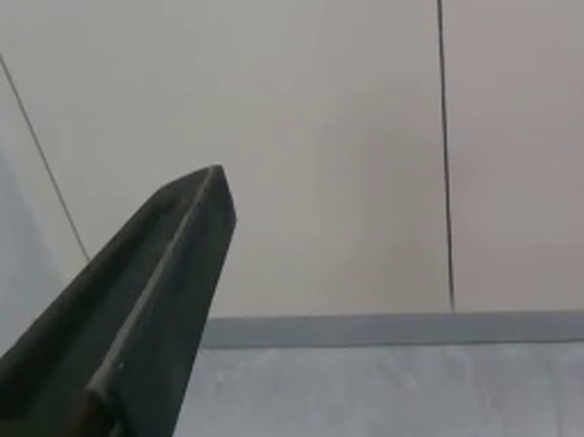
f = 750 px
Relative to the camera, the double cabinet doors at <433, 72> sit at a depth of 70.2 centimetres.
The picture puts the spot at <559, 26> at a depth of 64.8 centimetres.
Seen from the camera, the spot at <207, 364> lies at a depth of 107.1 centimetres.
Between the spot at <452, 92> and the spot at <12, 225>, the object deeper in the scene is the spot at <12, 225>.
The straight-line distance between the spot at <424, 332> and the double cabinet doors at <433, 72> is 43.0 centimetres.
